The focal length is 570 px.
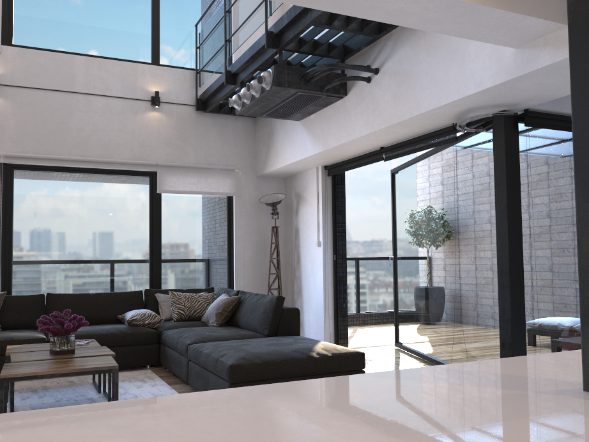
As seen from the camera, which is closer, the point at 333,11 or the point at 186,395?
the point at 186,395

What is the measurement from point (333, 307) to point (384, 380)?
5.14 m

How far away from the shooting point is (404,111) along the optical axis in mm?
4388

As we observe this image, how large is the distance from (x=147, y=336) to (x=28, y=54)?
11.0 feet

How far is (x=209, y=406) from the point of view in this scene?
1048 millimetres

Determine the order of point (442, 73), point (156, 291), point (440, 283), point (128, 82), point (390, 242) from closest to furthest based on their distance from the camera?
point (442, 73)
point (440, 283)
point (156, 291)
point (128, 82)
point (390, 242)

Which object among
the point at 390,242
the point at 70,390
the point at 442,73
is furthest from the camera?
the point at 390,242

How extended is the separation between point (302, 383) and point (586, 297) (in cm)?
61

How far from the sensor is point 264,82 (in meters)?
4.90

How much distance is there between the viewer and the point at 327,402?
42.1 inches

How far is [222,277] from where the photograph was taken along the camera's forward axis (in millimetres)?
6941

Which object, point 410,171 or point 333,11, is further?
point 410,171

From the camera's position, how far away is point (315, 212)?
652cm

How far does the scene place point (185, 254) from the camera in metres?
6.76

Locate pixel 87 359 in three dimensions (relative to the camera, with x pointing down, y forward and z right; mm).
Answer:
(903, 3671, -1356)

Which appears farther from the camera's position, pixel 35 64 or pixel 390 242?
pixel 390 242

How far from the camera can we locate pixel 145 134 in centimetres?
657

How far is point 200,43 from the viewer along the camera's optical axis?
22.1 feet

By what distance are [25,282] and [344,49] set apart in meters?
4.06

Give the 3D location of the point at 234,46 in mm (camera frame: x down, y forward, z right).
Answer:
(-1759, 5732, -610)

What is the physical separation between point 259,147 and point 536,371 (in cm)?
594

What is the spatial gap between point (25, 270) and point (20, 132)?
147cm

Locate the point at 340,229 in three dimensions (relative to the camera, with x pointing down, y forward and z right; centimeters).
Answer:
(10, 647, 52)
